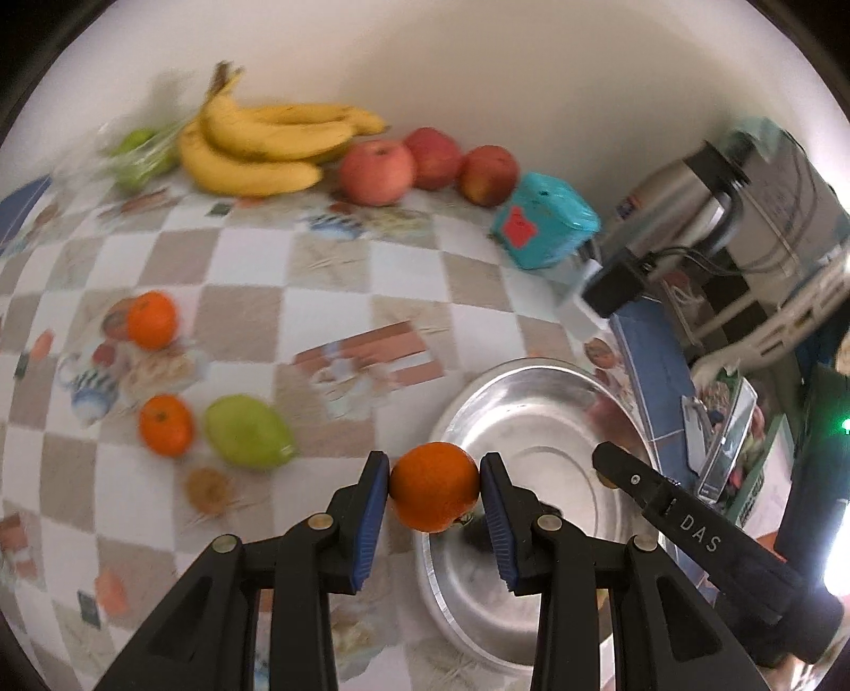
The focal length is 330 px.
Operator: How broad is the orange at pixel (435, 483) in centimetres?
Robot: 3.5
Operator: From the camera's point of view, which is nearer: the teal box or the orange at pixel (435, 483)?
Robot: orange
